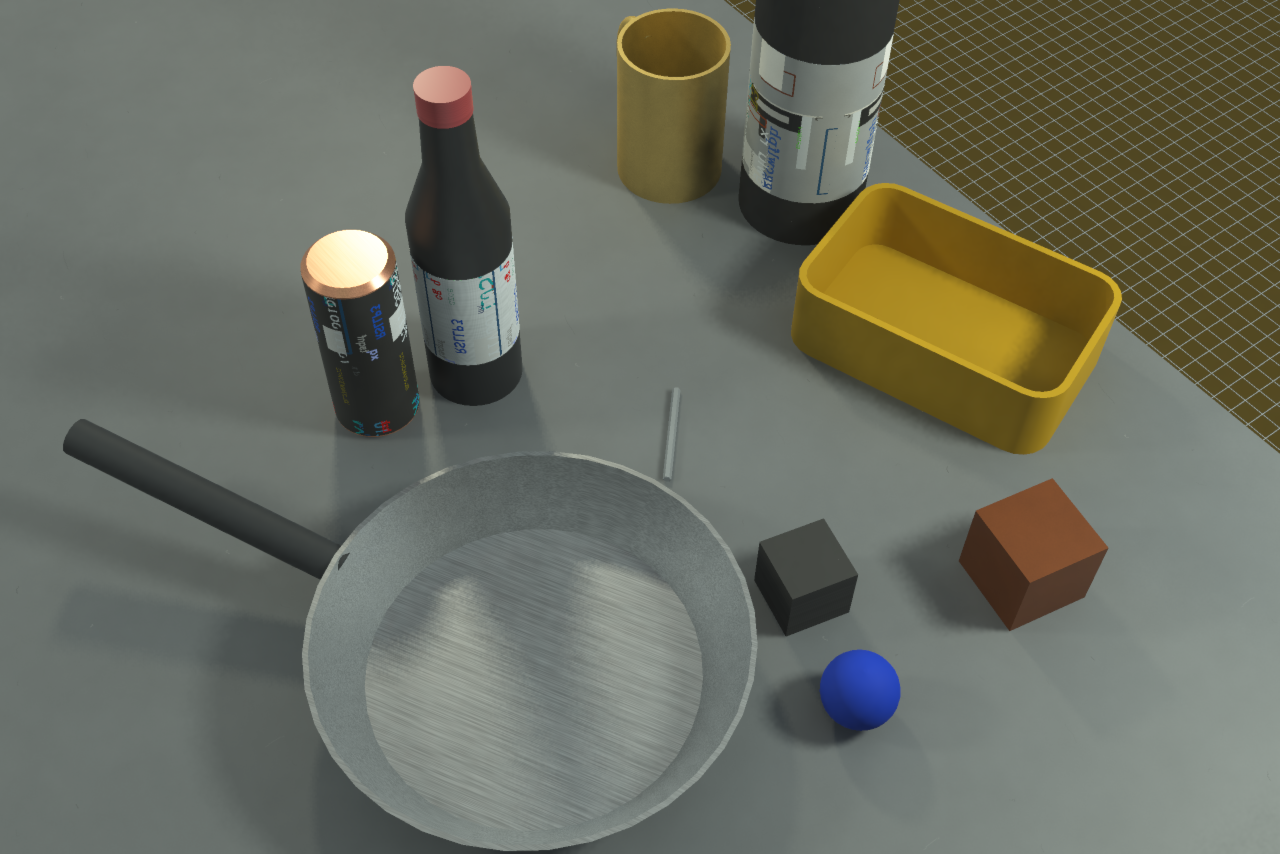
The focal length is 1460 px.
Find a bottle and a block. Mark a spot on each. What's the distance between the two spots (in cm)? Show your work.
Bottle: at (461, 250), depth ≈ 81.7 cm
Block: at (1031, 553), depth ≈ 80.1 cm
Gap across the image ≈ 35.6 cm
Depth gap = 81.7 − 80.1 = 1.6 cm
Distance = √(gap across the image² + depth gap²) = √(35.6² + 1.6²) = 35.6 cm
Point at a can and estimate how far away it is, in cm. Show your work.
Position in the image: (361, 331)
Edges: (318, 342), (406, 324)
Span in pixels = √((406 − 318)² + (342 − 324)²) = 90 px
Real span ≈ 5.1 cm
Depth = focal length × real span / span in pixels = 1460 × 5.1 / 90 = 82.7 cm
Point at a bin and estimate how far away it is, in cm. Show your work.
Position in the image: (957, 310)
Edges: (815, 247), (1087, 378)
Span in pixels = √((1087 − 815)² + (378 − 247)²) = 302 px
Real span ≈ 18.7 cm
Depth = focal length × real span / span in pixels = 1460 × 18.7 / 302 = 90.4 cm
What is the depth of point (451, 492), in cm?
84.4
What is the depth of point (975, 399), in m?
0.892
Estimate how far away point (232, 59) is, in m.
1.133
